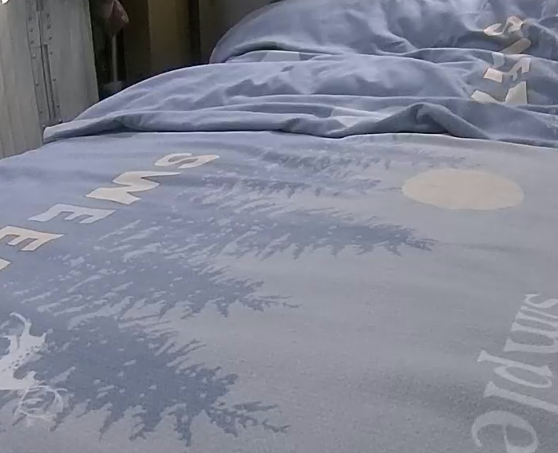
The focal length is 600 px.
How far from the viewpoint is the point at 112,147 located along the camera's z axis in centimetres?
62.6

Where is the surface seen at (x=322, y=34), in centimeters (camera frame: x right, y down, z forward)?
(6.1, -32.8, 97.6)

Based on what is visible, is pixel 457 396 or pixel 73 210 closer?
pixel 457 396

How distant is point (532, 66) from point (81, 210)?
1.796 feet

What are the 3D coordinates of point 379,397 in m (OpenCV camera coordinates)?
(0.032, 0.054, 0.183)

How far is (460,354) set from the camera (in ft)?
0.658

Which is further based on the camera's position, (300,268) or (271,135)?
(271,135)

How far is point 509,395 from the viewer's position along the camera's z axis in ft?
0.576

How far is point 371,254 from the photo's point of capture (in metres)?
0.293

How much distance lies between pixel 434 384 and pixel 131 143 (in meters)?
0.507

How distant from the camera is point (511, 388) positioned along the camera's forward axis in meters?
0.179

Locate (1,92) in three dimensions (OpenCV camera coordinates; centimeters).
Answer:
(-49.0, -25.8, 95.5)

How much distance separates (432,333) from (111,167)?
1.303ft

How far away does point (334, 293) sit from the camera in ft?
0.838

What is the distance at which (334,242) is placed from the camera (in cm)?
31.3

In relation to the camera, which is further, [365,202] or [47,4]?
[47,4]

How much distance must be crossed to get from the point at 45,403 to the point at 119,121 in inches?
21.64

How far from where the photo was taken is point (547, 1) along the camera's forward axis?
772 millimetres

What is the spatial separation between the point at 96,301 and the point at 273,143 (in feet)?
1.001

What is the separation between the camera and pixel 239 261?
0.303 m

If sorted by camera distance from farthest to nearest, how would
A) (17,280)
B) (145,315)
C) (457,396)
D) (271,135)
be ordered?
(271,135) → (17,280) → (145,315) → (457,396)

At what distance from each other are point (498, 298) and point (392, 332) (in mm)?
54

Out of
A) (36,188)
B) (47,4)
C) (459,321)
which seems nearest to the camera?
(459,321)
